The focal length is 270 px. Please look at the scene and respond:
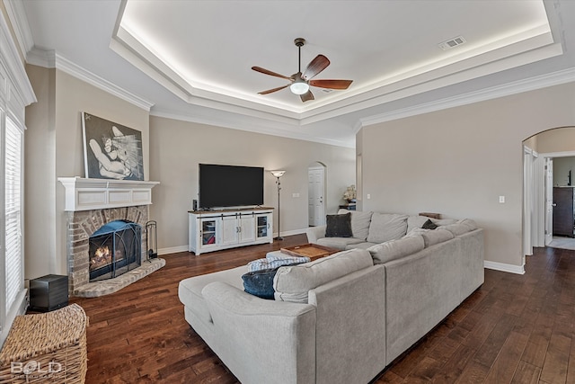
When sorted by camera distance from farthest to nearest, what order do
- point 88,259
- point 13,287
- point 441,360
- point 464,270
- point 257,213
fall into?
point 257,213 → point 88,259 → point 464,270 → point 13,287 → point 441,360

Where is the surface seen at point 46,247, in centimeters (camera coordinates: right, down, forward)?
(-284, 65, 322)

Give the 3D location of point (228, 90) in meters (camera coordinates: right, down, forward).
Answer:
(-1.13, -1.95, 5.26)

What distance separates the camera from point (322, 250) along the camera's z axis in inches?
147

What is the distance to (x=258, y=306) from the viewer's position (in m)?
1.60

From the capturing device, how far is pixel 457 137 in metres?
4.75

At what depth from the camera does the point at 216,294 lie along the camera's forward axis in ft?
6.15

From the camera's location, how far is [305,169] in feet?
25.9

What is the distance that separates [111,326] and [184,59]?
3.52 meters

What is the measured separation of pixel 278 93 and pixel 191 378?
4.75 meters

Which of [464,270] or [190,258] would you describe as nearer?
[464,270]

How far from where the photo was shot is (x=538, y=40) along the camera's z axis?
327cm

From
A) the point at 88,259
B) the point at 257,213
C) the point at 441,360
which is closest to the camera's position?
the point at 441,360

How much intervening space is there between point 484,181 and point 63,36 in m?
5.94

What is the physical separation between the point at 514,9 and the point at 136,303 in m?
5.25

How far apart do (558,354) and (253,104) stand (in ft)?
18.0

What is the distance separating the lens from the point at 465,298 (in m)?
3.15

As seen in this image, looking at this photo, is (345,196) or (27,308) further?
(345,196)

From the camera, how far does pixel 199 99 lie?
4.95 meters

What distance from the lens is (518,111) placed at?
4129mm

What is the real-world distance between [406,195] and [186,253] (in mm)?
4557

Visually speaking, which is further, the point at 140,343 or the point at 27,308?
the point at 27,308

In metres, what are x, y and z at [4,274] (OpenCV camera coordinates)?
(-2.20, 0.64, 2.12)
